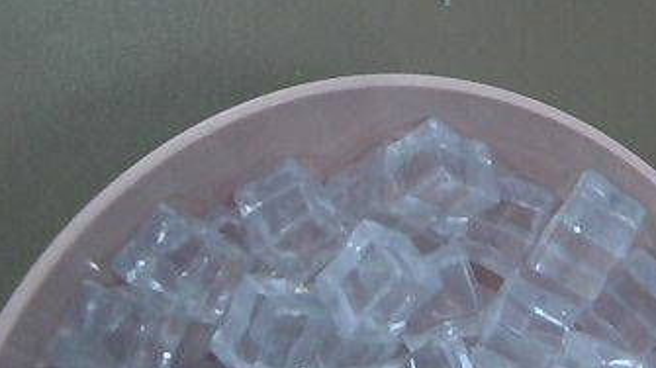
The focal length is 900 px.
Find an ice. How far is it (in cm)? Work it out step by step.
Location: (294, 230)
Edges: (263, 178), (317, 269)
Size in the image = sqrt((317 - 263)^2 + (269 - 178)^2) = 106 px
True size ≈ 2.8 cm
Distance = focal length * true size / size in the image = 900 * 2.8 / 106 = 23.8 cm
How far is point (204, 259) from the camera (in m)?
0.22
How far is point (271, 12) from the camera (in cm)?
32.8
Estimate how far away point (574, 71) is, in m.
0.35
